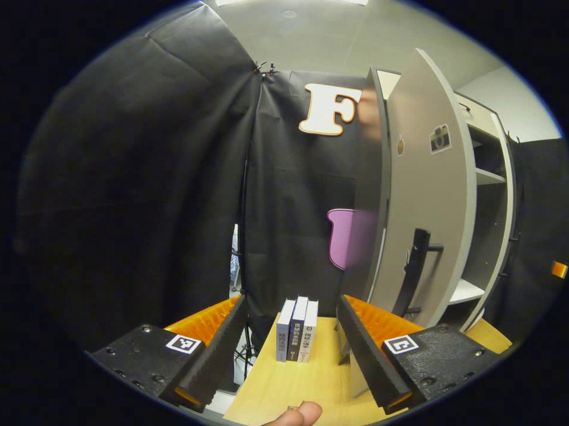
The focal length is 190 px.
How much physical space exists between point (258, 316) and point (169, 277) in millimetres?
499

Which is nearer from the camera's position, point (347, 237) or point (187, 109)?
point (187, 109)

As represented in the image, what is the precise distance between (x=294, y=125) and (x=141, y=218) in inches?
25.86

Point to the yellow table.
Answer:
(301, 378)

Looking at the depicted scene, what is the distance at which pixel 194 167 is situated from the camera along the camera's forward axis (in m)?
0.459

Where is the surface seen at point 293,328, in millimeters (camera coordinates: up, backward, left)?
(-369, -444, -22)

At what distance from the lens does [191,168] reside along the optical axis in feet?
1.470

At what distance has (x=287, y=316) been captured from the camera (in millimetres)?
472

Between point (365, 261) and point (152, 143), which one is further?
point (365, 261)

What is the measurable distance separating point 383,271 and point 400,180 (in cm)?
21.1

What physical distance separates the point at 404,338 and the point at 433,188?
0.686ft

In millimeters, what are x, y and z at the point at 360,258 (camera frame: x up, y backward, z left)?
(-143, -484, -209)

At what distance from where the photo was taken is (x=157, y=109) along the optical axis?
27.9 centimetres

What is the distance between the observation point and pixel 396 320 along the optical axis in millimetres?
86

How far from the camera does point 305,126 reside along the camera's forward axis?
2.225 ft

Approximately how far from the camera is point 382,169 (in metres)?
0.357

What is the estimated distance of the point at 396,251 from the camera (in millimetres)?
289
